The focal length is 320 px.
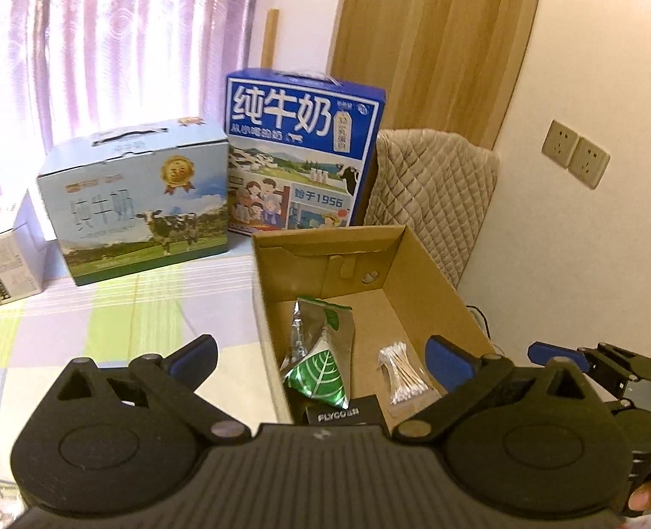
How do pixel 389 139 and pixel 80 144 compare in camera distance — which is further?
pixel 389 139

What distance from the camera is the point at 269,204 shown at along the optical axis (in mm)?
513

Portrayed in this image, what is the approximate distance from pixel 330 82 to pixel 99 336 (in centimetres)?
49.5

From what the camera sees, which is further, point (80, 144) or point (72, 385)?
point (80, 144)

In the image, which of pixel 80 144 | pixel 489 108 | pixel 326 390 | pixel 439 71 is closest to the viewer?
pixel 326 390

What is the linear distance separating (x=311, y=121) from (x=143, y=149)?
0.758 feet

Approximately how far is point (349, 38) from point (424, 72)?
179mm

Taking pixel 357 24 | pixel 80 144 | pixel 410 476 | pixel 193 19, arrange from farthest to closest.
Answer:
pixel 193 19, pixel 357 24, pixel 80 144, pixel 410 476

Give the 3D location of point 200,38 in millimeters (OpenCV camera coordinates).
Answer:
(-477, -865, 925)

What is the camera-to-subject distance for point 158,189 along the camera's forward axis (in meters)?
0.385

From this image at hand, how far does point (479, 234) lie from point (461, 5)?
62.1cm

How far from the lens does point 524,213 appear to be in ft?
2.279

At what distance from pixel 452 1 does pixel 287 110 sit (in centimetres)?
42.4

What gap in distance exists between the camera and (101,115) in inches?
38.27

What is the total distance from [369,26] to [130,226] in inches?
19.77

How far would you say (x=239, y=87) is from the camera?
1.295ft

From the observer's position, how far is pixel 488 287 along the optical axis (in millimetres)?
839

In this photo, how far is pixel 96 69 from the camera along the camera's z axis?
0.831m

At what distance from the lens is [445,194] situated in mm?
698

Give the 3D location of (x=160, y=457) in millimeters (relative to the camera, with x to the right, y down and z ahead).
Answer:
(-31, 37, 47)

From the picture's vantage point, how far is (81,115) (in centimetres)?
92.4

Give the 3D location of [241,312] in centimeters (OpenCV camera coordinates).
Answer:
(-12.0, 6.9, 44.2)

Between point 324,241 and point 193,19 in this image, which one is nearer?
point 324,241
